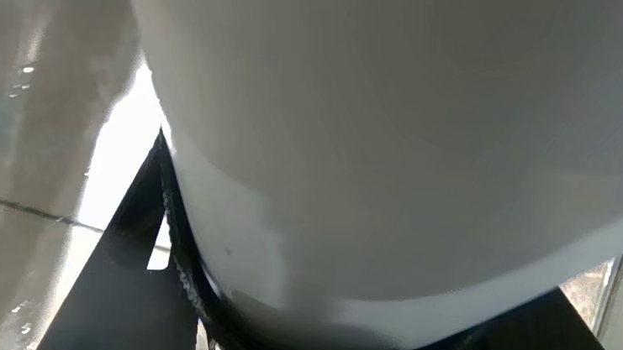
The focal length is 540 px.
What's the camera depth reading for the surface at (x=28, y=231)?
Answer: about 27.1 centimetres
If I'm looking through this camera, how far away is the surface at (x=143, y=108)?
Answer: about 28.0 centimetres
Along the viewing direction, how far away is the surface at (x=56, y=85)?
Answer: about 27.0 centimetres
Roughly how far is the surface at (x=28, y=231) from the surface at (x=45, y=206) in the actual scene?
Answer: about 1.6 centimetres
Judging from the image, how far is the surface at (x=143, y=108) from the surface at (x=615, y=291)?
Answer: about 26.7 centimetres
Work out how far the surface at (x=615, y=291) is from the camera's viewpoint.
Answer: about 30.4 centimetres
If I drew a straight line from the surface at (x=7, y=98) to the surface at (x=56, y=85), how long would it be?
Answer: about 2.7 centimetres
